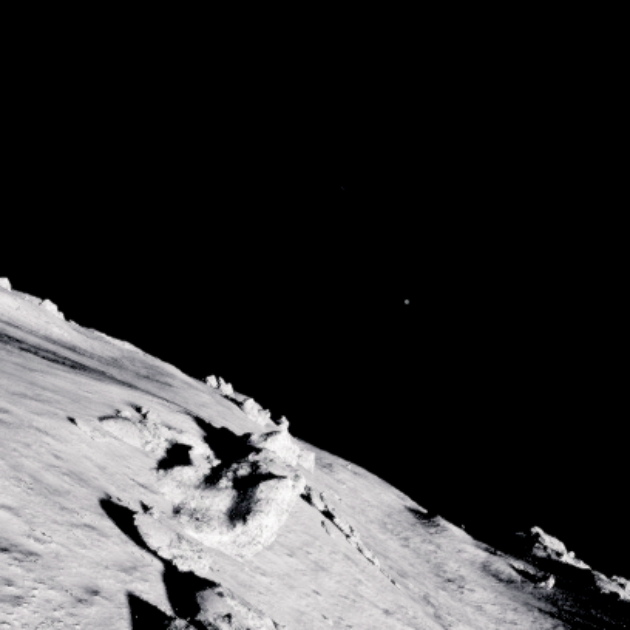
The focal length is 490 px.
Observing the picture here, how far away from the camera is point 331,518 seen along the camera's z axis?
2396 cm

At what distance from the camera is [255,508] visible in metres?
13.1

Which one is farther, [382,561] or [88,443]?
[382,561]

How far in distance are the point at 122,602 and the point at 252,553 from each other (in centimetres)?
642

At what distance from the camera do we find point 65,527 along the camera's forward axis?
8.15m

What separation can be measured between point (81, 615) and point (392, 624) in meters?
14.6

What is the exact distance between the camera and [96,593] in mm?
6862

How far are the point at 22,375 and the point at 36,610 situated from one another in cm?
1092

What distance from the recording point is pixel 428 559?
61.1 meters

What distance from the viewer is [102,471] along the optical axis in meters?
11.6

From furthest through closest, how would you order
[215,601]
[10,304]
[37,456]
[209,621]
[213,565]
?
[10,304], [213,565], [37,456], [215,601], [209,621]

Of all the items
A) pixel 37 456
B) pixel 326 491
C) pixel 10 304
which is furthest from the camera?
pixel 326 491

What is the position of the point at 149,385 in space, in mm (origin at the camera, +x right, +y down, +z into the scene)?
(-15029, 6727, 44883)

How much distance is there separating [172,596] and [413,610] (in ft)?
55.4

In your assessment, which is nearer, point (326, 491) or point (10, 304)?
point (10, 304)

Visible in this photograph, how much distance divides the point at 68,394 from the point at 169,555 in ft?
28.0

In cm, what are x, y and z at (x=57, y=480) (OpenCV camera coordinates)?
(-507, 334, 959)

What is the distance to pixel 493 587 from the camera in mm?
66733

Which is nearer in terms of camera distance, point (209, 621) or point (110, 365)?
point (209, 621)

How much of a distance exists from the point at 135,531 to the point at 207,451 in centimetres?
847

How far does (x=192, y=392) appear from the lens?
57.3m

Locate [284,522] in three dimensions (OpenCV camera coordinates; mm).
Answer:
(-1151, 8123, 18295)

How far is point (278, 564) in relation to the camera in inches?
575
